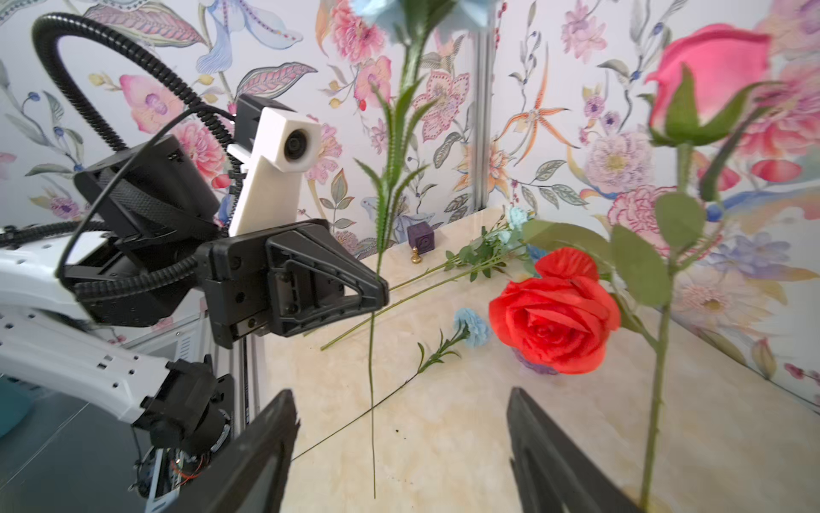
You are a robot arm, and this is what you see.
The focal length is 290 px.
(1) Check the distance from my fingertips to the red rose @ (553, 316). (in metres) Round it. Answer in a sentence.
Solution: The gap between the jaw tips and the red rose @ (553, 316) is about 0.14 m.
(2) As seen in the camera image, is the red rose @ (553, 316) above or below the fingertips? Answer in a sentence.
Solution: The red rose @ (553, 316) appears above the fingertips in the camera image.
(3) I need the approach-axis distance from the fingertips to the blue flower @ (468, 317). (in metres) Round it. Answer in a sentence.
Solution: In the pointing direction, the distance still to close between the jaws and the blue flower @ (468, 317) is 0.35 m.
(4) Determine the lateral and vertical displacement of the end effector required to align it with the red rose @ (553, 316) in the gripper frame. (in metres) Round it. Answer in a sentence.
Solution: The alignment correction needed for the red rose @ (553, 316) in the gripper's frame is 0.10 m right and 0.04 m down.
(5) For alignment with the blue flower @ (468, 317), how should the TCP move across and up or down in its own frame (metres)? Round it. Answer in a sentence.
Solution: The sideways and vertical offset from the gripper's axis to the blue flower @ (468, 317) is 0.12 m right and 0.25 m down.
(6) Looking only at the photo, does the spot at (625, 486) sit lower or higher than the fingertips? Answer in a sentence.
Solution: The spot at (625, 486) is lower in the photo.
